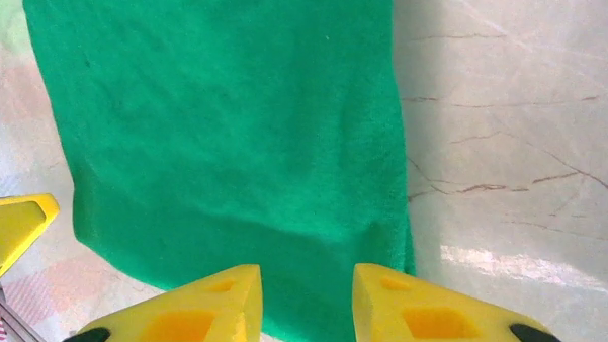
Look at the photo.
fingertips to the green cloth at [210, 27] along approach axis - 3 in.
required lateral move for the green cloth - Left.
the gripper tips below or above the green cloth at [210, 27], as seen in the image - Below.
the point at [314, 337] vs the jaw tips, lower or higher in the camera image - Lower.
